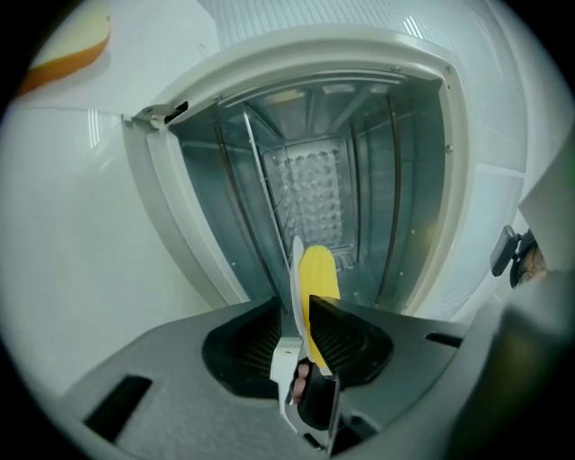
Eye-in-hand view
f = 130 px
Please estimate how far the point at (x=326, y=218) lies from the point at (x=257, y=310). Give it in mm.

The real-world distance between the point at (x=326, y=218) and the point at (x=257, y=310) is approximately 286 millimetres.

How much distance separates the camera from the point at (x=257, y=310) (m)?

From the viewpoint of this photo, the point at (x=257, y=310) is 0.073 metres away.

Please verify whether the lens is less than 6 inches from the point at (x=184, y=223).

yep

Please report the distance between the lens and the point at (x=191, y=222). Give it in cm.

Relative to the camera, the point at (x=191, y=222) sits at a depth of 10.0 centimetres.

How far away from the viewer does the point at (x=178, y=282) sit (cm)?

The depth of the point at (x=178, y=282) is 9.9 centimetres.

